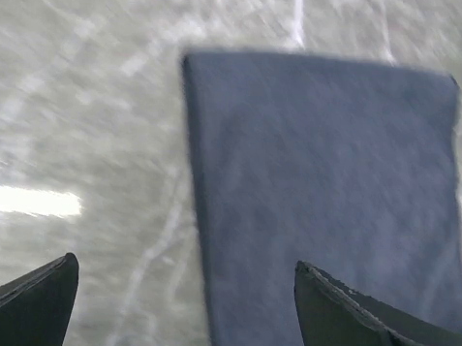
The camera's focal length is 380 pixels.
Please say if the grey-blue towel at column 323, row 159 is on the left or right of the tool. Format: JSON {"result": "right"}
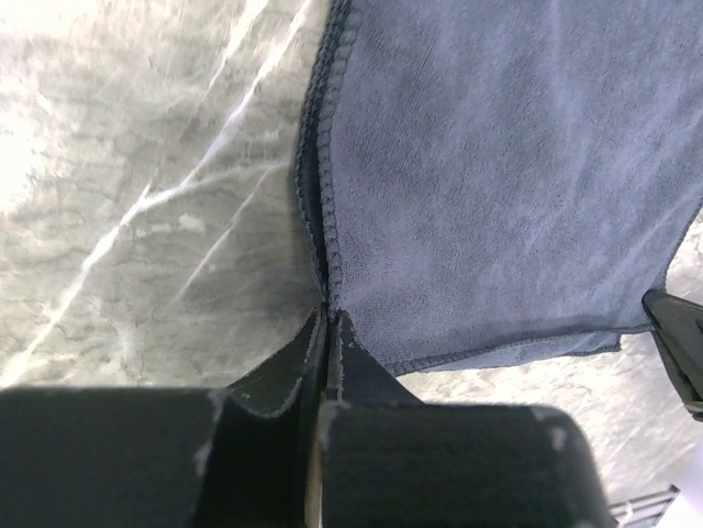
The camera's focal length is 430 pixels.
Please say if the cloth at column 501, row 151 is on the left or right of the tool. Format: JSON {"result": "right"}
